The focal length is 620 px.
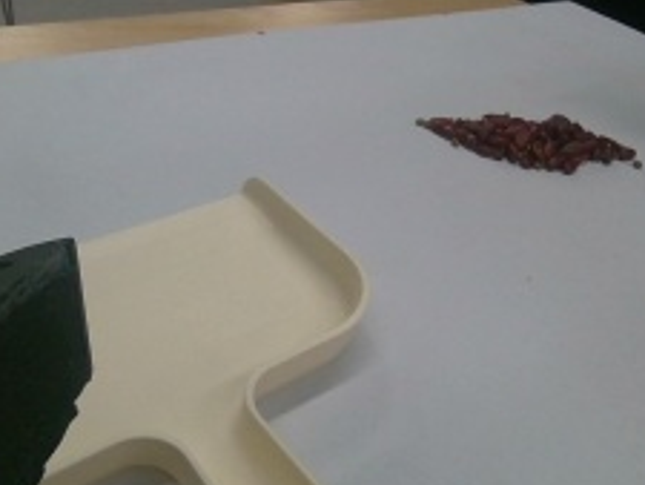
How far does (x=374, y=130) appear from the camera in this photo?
37.3 cm

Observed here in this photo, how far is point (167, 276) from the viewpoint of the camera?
0.246 m

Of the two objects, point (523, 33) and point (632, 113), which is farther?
point (523, 33)

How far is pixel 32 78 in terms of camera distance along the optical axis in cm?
35.8

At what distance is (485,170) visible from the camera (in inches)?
14.07

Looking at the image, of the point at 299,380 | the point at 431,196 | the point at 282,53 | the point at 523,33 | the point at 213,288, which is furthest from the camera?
the point at 523,33

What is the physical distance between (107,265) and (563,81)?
0.393m

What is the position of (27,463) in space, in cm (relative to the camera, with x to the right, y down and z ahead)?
(-3.6, 2.7, 7.4)

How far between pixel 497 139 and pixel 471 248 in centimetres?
10.7

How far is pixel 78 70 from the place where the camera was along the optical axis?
0.376 metres

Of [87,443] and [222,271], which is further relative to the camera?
[222,271]

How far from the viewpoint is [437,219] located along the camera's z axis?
12.18 inches

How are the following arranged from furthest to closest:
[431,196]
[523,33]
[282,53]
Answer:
[523,33], [282,53], [431,196]

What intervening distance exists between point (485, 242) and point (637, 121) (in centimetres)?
22.7

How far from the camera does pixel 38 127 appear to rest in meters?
0.319

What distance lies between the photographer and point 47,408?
0.257 ft

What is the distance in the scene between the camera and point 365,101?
40.2cm

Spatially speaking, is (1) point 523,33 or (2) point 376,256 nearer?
(2) point 376,256

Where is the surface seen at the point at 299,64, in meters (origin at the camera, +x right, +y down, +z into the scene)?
(-0.016, -0.124, 0.436)

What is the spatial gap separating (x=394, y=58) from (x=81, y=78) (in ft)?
0.739

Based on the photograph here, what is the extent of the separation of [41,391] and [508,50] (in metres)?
0.525

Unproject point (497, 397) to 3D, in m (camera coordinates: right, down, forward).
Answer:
(0.064, 0.056, 0.225)

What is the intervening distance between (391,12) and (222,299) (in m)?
0.458
